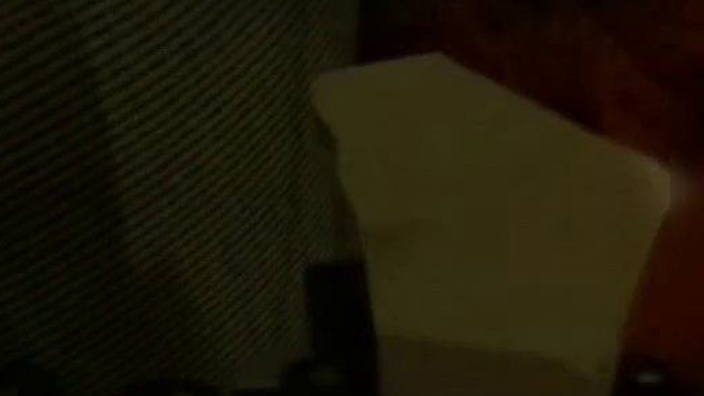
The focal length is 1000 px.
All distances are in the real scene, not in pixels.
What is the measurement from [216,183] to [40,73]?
0.082m

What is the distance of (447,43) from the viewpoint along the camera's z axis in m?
0.472

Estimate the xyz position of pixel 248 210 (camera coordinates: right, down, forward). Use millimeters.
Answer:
(-41, 5, 390)

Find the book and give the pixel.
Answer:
[491, 223]

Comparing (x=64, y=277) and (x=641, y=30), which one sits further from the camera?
(x=641, y=30)

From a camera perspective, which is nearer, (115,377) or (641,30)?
(115,377)

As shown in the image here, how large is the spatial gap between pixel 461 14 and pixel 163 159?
0.607 ft

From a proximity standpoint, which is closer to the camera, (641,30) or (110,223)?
(110,223)

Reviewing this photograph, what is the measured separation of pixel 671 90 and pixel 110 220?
0.278 metres

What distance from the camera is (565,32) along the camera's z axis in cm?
46.2

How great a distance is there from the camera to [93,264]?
0.345 m

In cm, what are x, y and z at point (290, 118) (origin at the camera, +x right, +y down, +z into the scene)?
(-2.6, -3.2, 40.7)

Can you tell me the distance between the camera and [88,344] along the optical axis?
352 mm

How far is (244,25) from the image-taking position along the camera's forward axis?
1.249 feet

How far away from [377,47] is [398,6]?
0.089ft

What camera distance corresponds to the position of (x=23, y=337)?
338 mm

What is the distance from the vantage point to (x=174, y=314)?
0.374 metres

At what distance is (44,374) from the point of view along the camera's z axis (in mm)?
334
